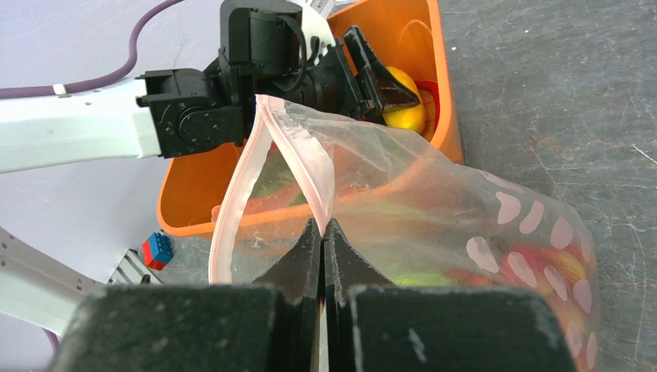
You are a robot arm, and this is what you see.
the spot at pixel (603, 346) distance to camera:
280 mm
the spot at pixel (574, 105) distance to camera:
382 mm
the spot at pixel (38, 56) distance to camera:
569 mm
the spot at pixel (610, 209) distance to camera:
319 mm
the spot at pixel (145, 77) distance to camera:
292 mm
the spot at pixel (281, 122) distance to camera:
146 mm
